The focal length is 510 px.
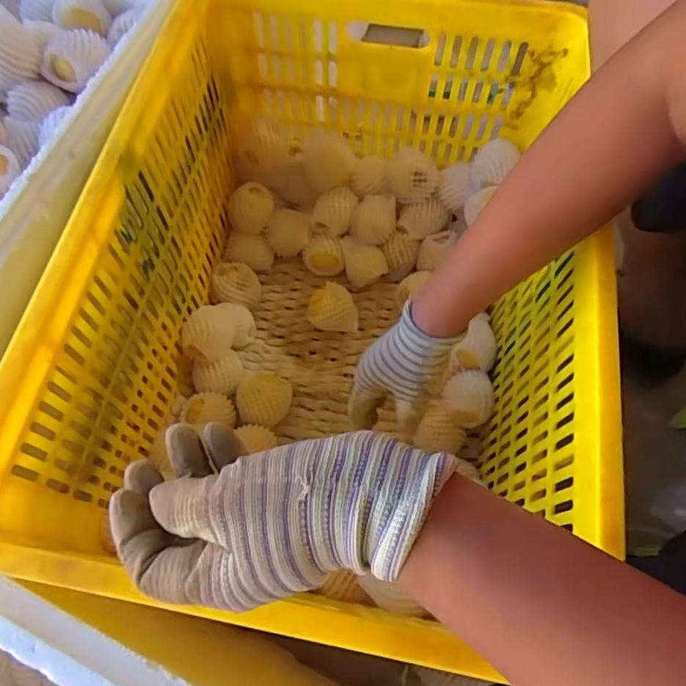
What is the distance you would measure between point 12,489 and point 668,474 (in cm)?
69.5

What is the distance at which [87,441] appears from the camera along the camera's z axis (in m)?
0.435

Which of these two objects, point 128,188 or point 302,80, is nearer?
point 128,188

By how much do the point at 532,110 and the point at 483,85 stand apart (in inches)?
2.51

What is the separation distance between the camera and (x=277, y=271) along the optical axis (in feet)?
2.431

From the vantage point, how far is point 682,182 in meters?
0.380

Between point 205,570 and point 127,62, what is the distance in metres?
0.483

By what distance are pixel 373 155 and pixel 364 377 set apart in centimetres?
36.9

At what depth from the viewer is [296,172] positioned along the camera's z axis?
71.7 cm

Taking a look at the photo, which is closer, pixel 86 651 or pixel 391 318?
pixel 86 651

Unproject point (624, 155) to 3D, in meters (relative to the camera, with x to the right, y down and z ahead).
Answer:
(0.170, -0.113, 0.321)

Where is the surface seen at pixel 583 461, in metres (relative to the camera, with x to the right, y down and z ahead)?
(0.164, 0.082, 0.344)

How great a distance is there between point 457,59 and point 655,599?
57.0 centimetres

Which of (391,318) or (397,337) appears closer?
(397,337)

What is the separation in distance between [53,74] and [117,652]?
1.842 ft

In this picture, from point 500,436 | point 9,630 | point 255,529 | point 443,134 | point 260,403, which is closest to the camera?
point 255,529

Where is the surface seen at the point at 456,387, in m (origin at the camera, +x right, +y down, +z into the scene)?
(0.129, 0.053, 0.579)

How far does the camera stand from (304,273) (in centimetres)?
73.4

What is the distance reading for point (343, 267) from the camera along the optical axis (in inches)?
28.03

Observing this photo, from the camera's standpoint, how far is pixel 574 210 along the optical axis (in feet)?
1.136

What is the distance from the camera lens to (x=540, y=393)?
1.462 ft

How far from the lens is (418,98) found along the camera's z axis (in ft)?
2.074

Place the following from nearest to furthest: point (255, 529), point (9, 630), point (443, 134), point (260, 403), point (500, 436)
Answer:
point (255, 529), point (9, 630), point (500, 436), point (260, 403), point (443, 134)
